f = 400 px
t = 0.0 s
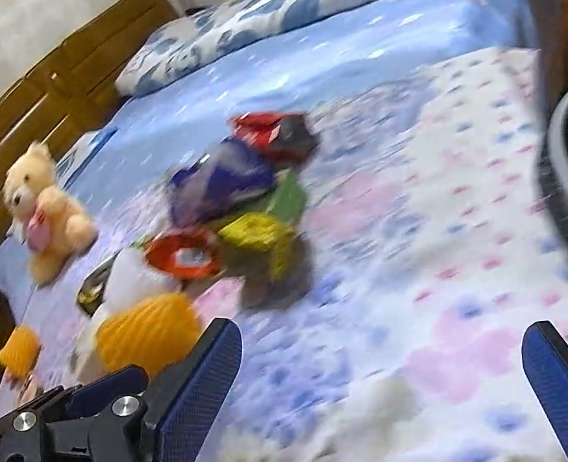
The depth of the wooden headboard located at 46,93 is 71 inches.
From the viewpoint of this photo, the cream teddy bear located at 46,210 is 24 inches away.
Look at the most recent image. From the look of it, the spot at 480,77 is 12 inches from the camera.
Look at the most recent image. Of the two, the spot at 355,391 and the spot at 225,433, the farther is the spot at 225,433.
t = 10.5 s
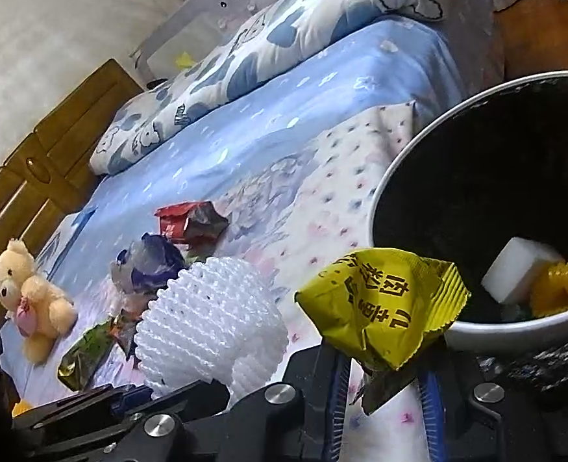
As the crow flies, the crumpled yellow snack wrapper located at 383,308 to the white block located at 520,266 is 9 inches.
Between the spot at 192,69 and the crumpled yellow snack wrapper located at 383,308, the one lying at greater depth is the spot at 192,69.
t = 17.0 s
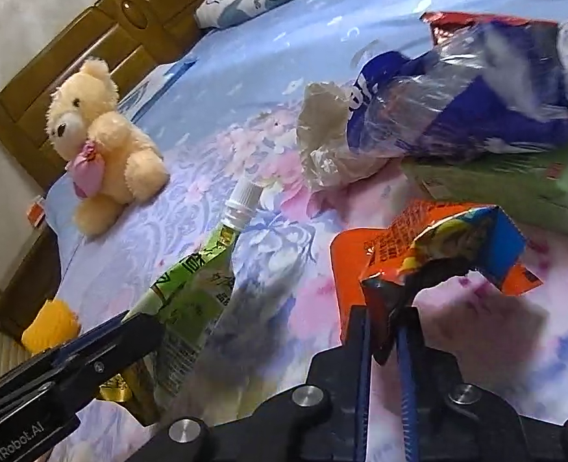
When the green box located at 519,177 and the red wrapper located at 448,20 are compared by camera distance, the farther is the red wrapper.
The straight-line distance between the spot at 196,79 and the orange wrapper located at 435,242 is 50 inches.
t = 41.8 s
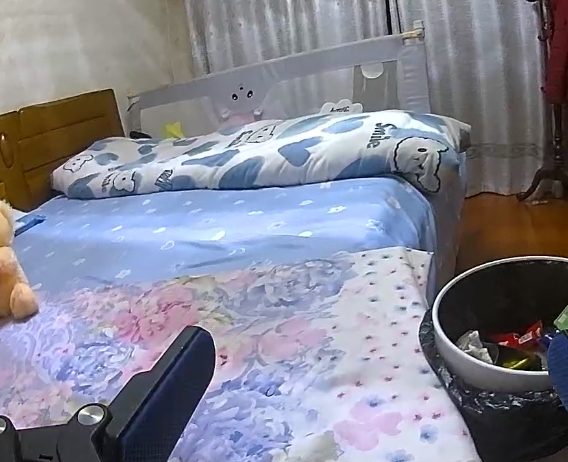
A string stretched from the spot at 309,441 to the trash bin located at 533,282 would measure 12 inches.
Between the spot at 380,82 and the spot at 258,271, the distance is 55 inches.
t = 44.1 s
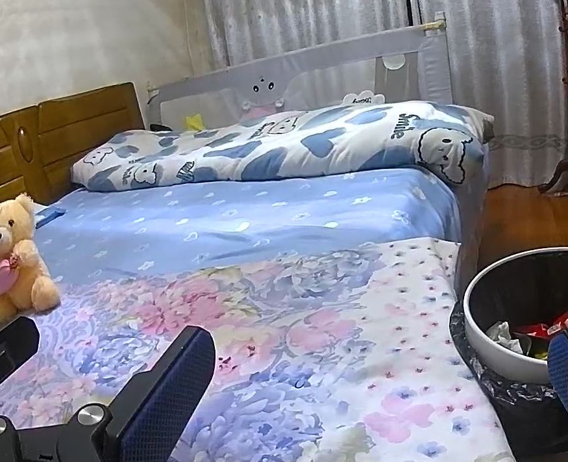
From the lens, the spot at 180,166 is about 64 inches away.
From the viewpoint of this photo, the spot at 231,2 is 105 inches away.
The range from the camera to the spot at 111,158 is 81 inches.
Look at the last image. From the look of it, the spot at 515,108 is 79 inches from the camera.
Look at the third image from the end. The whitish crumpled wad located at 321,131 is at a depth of 9 inches.
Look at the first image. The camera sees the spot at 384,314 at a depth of 9 inches.
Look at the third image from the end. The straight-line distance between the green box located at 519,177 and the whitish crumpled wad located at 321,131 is 5 inches.
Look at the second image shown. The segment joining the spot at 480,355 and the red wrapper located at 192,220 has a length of 14 inches.
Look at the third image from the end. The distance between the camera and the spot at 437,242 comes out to 4 inches.
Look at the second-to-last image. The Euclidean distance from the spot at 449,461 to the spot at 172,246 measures 32 inches.
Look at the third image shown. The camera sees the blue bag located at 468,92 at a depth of 5 inches.
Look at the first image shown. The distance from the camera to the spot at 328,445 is 7 inches.
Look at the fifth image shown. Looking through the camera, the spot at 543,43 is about 69 inches away.
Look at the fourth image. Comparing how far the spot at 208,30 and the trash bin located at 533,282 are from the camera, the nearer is the trash bin located at 533,282.
